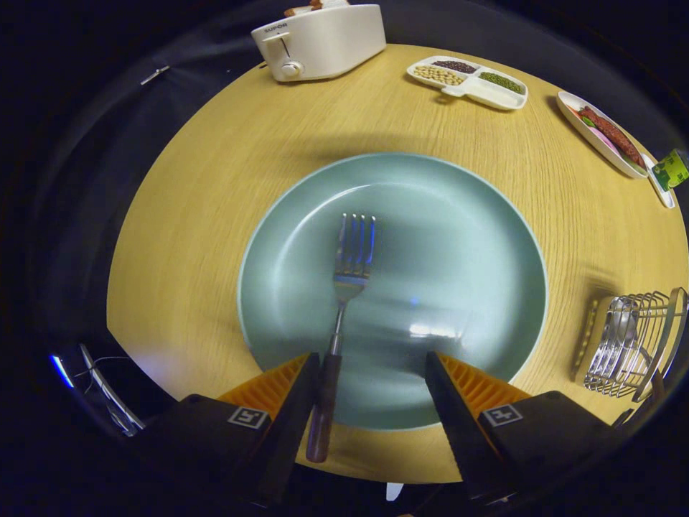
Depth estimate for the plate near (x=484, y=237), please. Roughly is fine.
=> The plate near (x=484, y=237) lies at roughly 6 in from the camera.
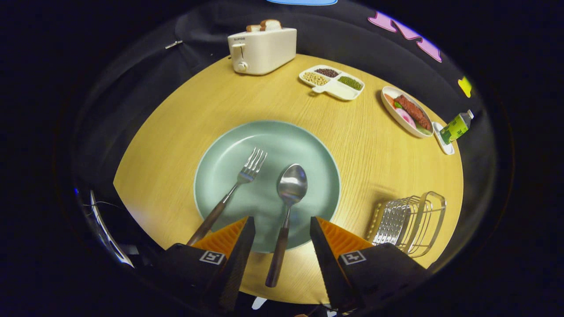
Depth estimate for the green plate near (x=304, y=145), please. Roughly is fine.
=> The green plate near (x=304, y=145) lies at roughly 9 in from the camera.
